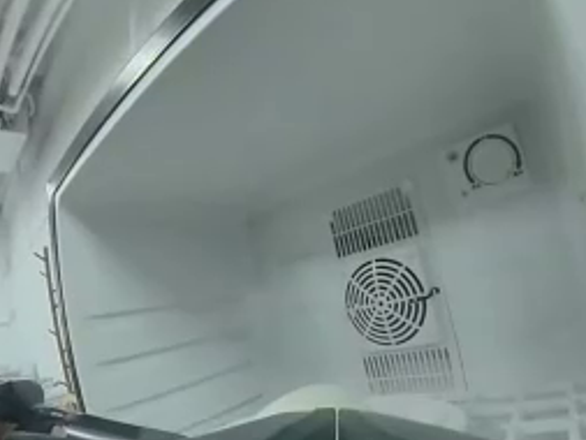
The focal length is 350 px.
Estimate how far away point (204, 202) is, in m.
0.340
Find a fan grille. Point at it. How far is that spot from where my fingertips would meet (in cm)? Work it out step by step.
Where the fingertips would meet: pixel (318, 398), depth: about 10.7 cm
Fan grille: pixel (387, 297), depth: about 30.5 cm
Ahead = object depth - fingertip depth = 30.5 - 10.7 = 19.8 cm
Right of the fingertips: about 4.9 cm
Down from the fingertips: about 0.3 cm
Straight-line distance = sqrt(ahead^2 + right^2 + down^2) = sqrt(19.8^2 + 4.9^2 + 0.3^2) = 20.4 cm
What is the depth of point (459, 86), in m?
0.215
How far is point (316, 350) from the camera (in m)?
0.357
